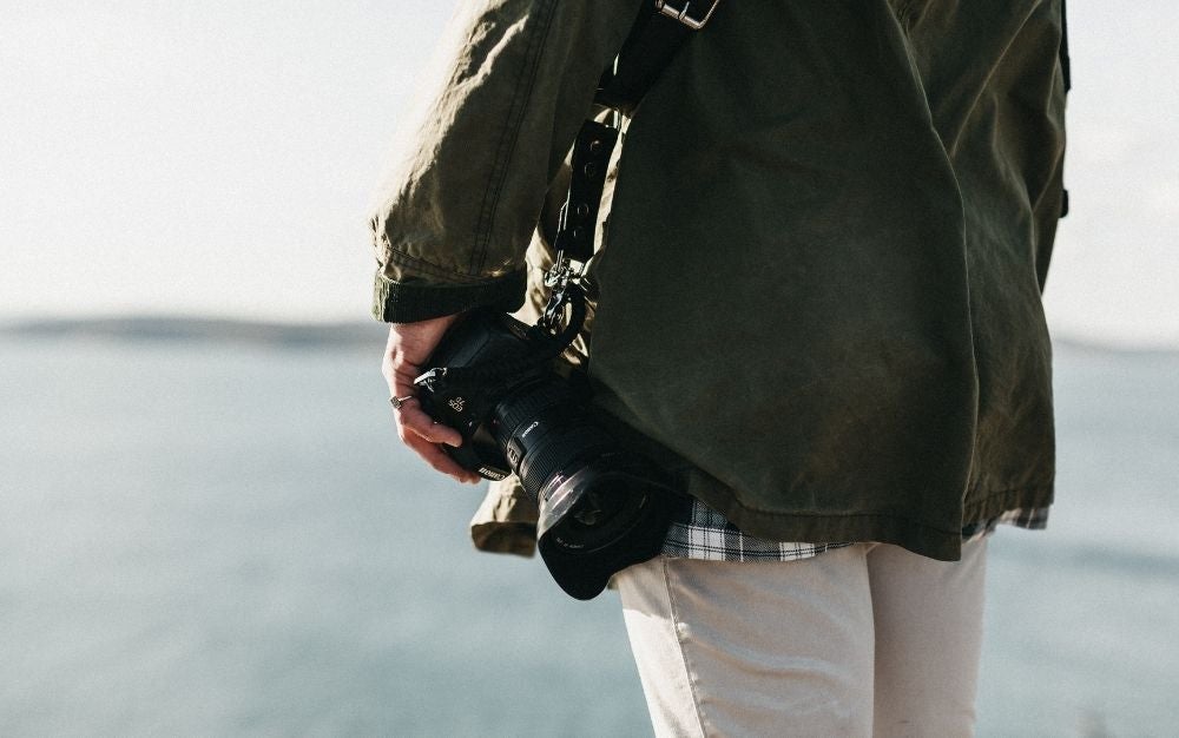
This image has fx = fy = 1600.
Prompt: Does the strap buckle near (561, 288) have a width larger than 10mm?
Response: Yes

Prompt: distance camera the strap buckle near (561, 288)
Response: Approximately 1124mm

